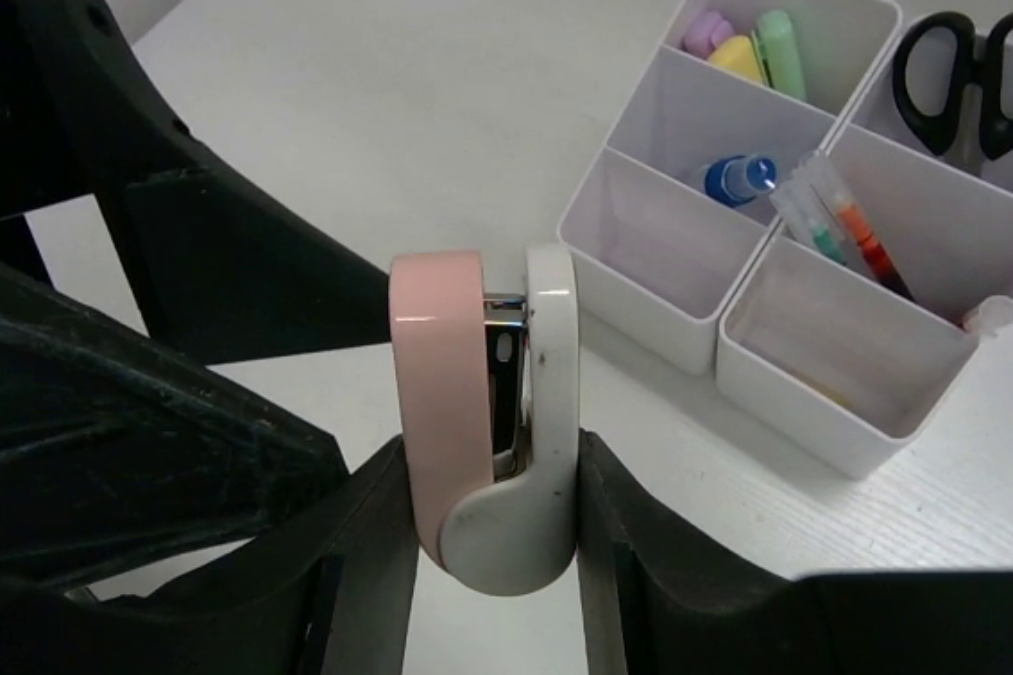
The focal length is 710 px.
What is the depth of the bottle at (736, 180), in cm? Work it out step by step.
Real span ≈ 2.1 cm
Edges: (729, 159), (744, 203)
Apparent span = √((744 − 729)² + (203 − 159)²) = 46 px
Depth = focal length × real span / apparent span = 710 × 2.1 / 46 = 32.4 cm
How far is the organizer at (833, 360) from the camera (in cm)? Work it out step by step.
Real span ≈ 19.5 cm
Edges: (637, 86), (1006, 294)
Apparent span = √((1006 − 637)² + (294 − 86)²) = 424 px
Depth = focal length × real span / apparent span = 710 × 19.5 / 424 = 32.7 cm
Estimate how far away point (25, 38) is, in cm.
16.8
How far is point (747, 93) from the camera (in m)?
0.33
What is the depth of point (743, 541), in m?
0.35
